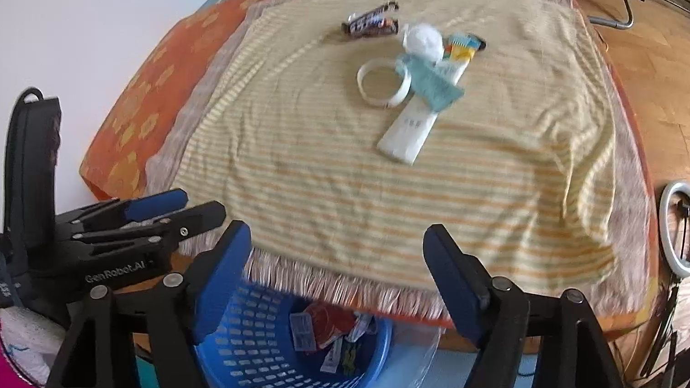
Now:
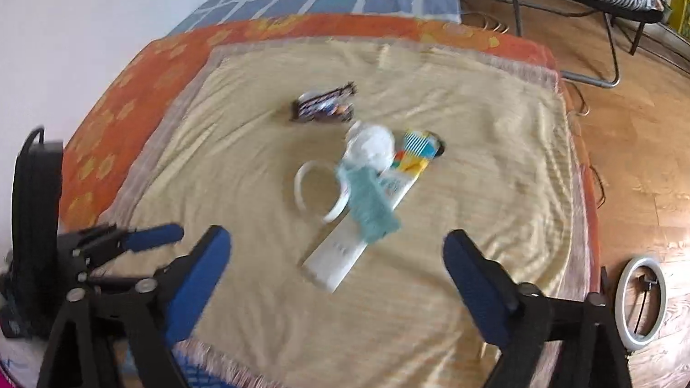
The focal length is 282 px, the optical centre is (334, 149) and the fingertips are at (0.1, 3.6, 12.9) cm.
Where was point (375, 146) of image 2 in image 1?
[428, 35]
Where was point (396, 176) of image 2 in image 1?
[449, 63]
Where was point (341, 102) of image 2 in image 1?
[387, 16]
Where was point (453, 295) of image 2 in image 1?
[523, 158]
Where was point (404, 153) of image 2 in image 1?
[452, 46]
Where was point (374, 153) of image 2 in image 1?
[428, 41]
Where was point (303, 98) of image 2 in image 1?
[351, 18]
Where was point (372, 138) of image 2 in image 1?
[423, 30]
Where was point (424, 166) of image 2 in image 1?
[472, 54]
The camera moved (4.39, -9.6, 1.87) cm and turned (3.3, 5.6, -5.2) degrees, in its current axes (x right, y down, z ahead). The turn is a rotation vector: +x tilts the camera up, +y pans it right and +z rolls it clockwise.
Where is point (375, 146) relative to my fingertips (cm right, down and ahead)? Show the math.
Same point in image 1: (428, 35)
Lens distortion: too large to triangulate
Depth ≈ 28.0 cm
Right of the camera = (x - centre x) * depth / focal length = (375 - 334) * 28.0 / 282 = 4.1 cm
Down from the camera = (y - centre y) * depth / focal length = (146 - 149) * 28.0 / 282 = -0.3 cm
Offset = (right, down, depth) - fingertips = (4.1, -0.3, 28.0) - (0.1, 3.6, 12.9) = (4.0, -3.9, 15.1) cm
If I closed now, would that point be between the fingertips? no
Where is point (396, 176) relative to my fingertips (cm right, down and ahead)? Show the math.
Same point in image 1: (449, 63)
Lens distortion: too large to triangulate
Depth ≈ 28.5 cm
Right of the camera = (x - centre x) * depth / focal length = (396 - 334) * 28.5 / 282 = 6.3 cm
Down from the camera = (y - centre y) * depth / focal length = (176 - 149) * 28.5 / 282 = 2.7 cm
Offset = (right, down, depth) - fingertips = (6.3, 2.7, 28.5) - (0.1, 3.6, 12.9) = (6.2, -0.9, 15.6) cm
If I closed now, would that point be between the fingertips? no
